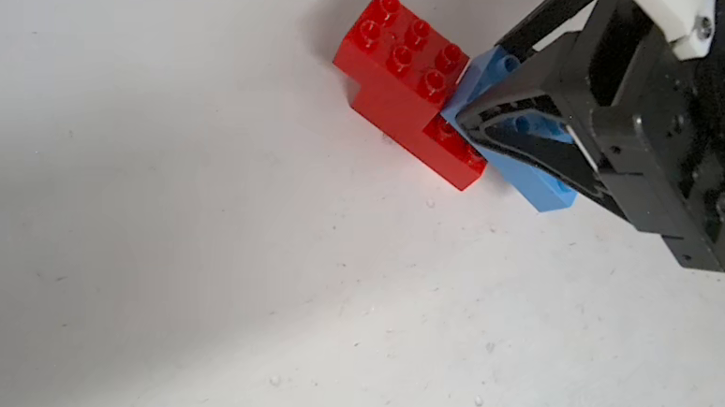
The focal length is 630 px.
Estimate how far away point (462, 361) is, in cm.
26.3
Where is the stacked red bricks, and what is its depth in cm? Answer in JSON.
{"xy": [405, 78], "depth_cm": 26.0}
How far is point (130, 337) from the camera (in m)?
0.225
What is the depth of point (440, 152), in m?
0.274
